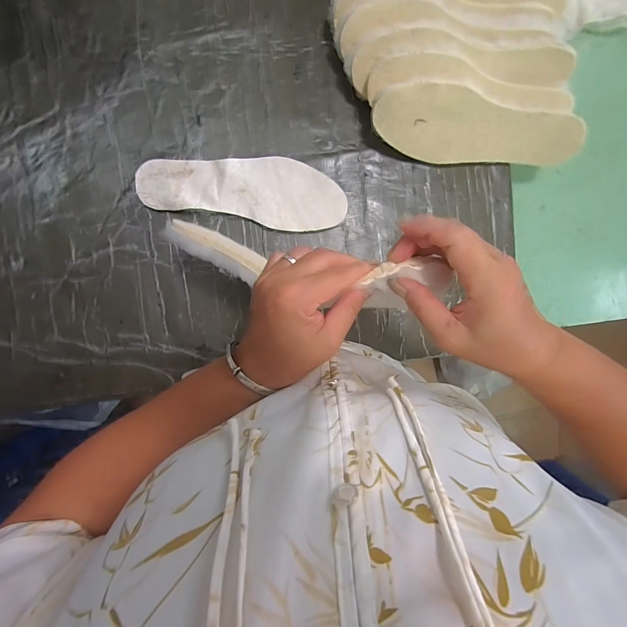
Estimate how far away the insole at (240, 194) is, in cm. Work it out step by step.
Edges: (136, 171), (347, 206)
True size ~ 30.1 cm
Size in the image = sqrt((347 - 136)**2 + (206 - 171)**2) = 214 px
Focal length ~ 350 px
Distance = focal length * true size / size in the image = 350 * 30.1 / 214 = 49.2 cm
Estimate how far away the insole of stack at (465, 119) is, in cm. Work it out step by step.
Edges: (372, 122), (586, 126)
True size ~ 28.8 cm
Size in the image = sqrt((586 - 372)**2 + (126 - 122)**2) = 214 px
Distance = focal length * true size / size in the image = 350 * 28.8 / 214 = 47.1 cm
